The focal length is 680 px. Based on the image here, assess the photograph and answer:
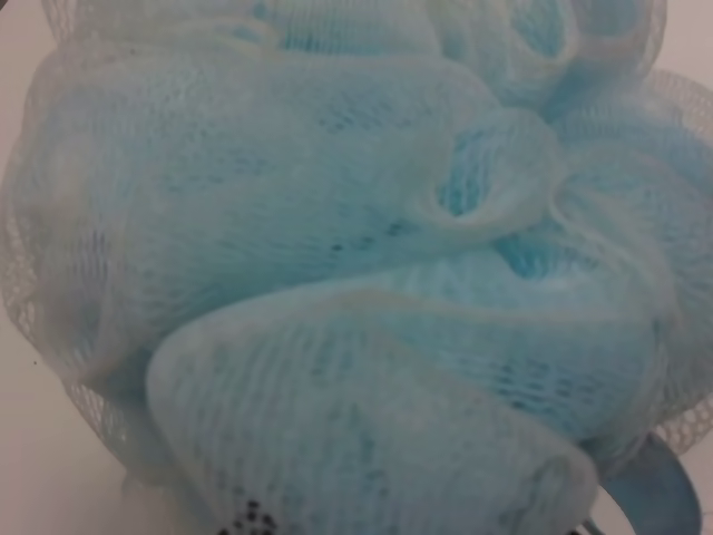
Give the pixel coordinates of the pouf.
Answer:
(357, 269)

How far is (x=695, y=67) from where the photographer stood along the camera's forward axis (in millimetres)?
381

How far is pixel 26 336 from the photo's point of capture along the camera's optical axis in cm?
37.4

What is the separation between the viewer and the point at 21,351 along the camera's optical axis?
39.9cm

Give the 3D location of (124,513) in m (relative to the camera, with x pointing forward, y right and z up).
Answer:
(0.358, -0.123, -0.127)

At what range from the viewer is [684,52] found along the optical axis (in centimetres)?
38.4

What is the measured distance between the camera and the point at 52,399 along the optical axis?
0.39 meters

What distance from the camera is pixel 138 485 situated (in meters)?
0.36

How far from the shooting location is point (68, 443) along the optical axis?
37.6 centimetres

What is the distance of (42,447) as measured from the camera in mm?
378

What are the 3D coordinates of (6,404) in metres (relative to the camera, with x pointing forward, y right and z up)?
(0.390, -0.201, -0.077)
